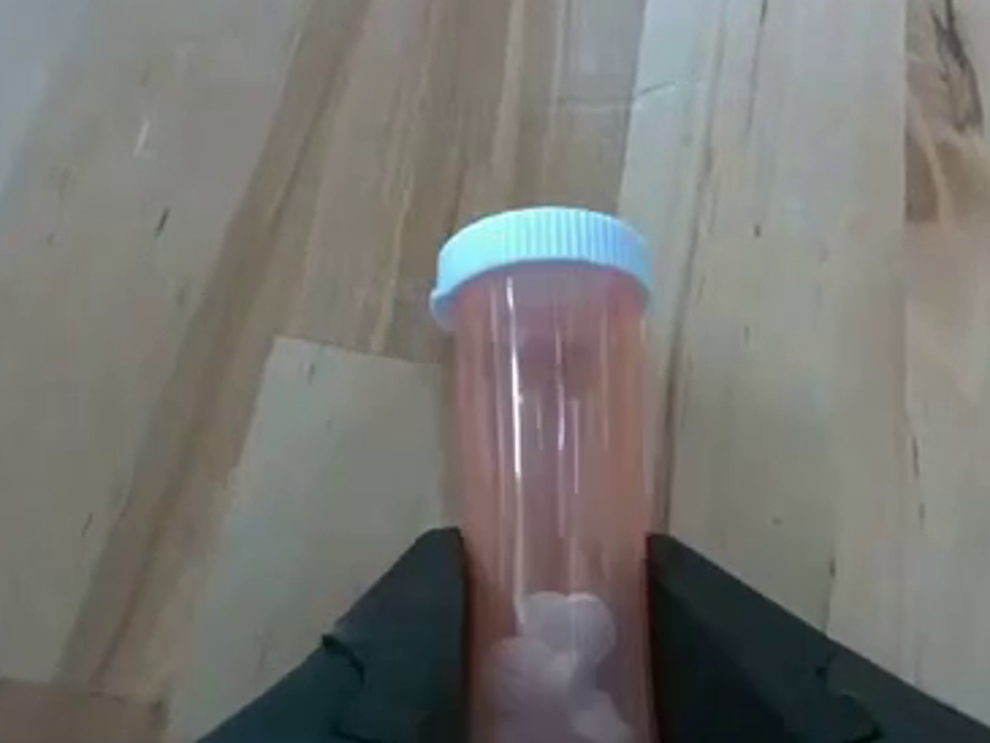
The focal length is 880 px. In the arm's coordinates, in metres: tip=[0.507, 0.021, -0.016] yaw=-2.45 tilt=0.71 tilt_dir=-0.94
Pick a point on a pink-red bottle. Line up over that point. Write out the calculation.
Pink-red bottle: pixel (546, 418)
Going straight down, the gripper lands at: (567, 578)
Offset right in the picture ≈ -0.005 m
Offset up in the picture ≈ 0.012 m
Picture right, in the arm's axes = (cos(yaw), sin(yaw)) = (cos(-2.45), sin(-2.45)) = (-0.770, -0.638)
Picture up, in the arm's axes = (-sin(yaw), cos(yaw)) = (0.638, -0.770)
Move = offset right × picture right + offset up × picture up = -0.005 × (-0.770, -0.638) + 0.012 × (0.638, -0.770) = (0.012, -0.006) m
New position = tip + move = (0.507, 0.021) + (0.012, -0.006) = (0.519, 0.015) m
Length of the move = √(0.012² + (-0.006)²) = 0.013 m
Lined up before the move (within 0.02 m)? 0.013 < 0.02, so yes
